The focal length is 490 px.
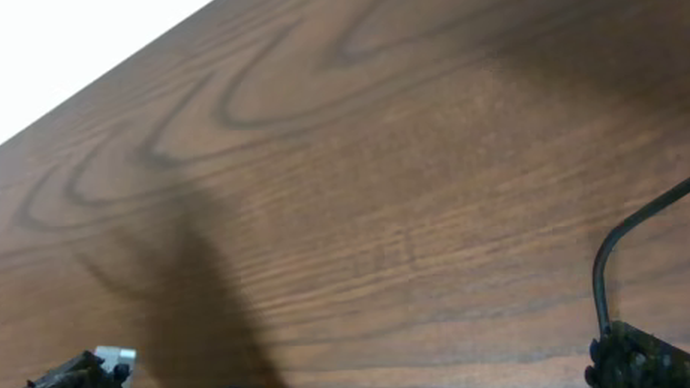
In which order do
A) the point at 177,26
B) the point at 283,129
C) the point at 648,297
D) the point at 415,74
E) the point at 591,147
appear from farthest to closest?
the point at 177,26 > the point at 283,129 > the point at 415,74 > the point at 591,147 > the point at 648,297

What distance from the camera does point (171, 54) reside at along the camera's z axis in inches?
16.96

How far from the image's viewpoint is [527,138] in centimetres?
28.0

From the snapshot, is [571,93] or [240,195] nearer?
[571,93]

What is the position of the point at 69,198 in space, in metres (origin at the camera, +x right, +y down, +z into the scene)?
(-0.273, 0.004, 0.472)

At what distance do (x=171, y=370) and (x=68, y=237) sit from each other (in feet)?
0.61

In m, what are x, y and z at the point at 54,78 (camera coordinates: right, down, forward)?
(-0.283, -0.112, 0.465)

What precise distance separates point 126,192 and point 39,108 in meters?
0.17

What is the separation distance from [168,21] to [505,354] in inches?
14.96

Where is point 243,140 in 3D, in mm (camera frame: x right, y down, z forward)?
(-80, -42, 378)

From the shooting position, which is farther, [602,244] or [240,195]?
[240,195]

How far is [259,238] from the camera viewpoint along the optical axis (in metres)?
0.36

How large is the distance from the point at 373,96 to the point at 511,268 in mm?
142

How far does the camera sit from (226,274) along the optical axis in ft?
1.20

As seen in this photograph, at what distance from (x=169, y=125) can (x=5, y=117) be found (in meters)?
0.23

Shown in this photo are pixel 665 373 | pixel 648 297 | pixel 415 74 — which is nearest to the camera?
pixel 665 373

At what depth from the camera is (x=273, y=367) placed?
0.34 m

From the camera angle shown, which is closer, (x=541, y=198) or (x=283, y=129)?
(x=541, y=198)

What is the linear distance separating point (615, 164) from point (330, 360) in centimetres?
20.5

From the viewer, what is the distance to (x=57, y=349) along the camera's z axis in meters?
0.45

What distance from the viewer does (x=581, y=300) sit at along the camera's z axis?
255 millimetres

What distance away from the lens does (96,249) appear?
0.44 m

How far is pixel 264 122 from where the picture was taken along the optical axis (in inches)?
14.62
